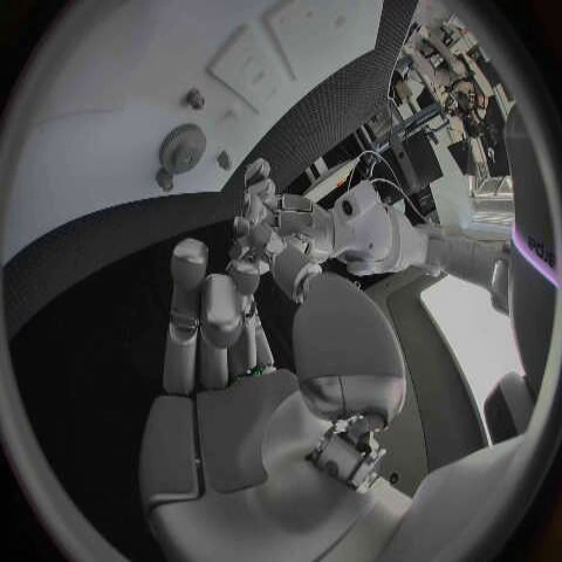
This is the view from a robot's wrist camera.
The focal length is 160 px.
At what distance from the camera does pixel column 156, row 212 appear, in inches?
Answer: Roughly 8.4 inches.
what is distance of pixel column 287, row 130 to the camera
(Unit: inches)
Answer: Roughly 10.9 inches.
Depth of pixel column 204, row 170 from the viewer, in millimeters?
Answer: Roughly 221 millimeters.
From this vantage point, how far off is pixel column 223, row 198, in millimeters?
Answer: Roughly 373 millimeters.
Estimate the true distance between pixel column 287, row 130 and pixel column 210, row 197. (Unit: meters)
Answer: Roughly 0.206 meters.
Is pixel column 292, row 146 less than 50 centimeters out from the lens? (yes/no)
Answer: Yes.
